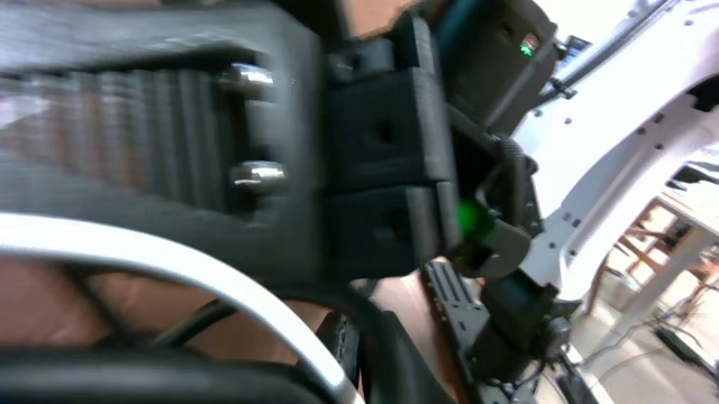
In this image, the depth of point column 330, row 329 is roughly 8.2 cm.
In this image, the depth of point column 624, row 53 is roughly 21.9 cm.
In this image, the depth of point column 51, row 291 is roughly 39.2 cm.
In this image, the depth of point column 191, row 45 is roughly 6.5 cm.
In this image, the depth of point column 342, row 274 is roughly 8.1 cm.
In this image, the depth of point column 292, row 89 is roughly 7.9 cm.
